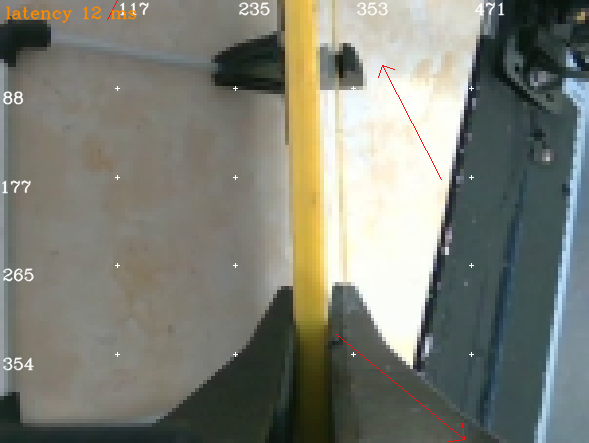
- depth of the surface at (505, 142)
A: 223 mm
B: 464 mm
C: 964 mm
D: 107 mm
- B
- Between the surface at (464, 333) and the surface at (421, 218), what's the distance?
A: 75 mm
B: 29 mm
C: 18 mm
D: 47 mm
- A
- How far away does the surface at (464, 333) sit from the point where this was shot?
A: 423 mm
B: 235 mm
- A
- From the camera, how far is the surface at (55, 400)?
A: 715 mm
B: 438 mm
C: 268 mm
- C
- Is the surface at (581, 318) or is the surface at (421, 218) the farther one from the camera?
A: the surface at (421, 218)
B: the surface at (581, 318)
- B
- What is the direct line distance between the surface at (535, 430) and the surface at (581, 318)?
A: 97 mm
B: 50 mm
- A
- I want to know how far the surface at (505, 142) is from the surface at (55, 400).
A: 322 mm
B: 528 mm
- A
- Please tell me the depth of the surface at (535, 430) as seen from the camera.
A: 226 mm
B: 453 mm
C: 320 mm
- B
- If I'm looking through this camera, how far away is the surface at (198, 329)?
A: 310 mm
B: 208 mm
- A
